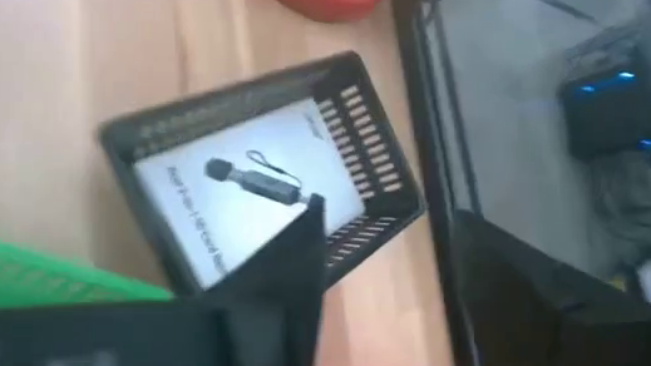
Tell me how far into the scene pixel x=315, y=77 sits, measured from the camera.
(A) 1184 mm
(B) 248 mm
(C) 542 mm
B
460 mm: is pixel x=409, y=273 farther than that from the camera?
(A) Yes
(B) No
B
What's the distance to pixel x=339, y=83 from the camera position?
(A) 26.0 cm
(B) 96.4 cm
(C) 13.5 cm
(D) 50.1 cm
A
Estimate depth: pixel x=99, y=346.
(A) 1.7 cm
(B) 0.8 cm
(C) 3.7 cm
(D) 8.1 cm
C
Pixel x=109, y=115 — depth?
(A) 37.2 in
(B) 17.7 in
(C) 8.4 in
C
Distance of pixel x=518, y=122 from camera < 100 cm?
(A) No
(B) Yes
A
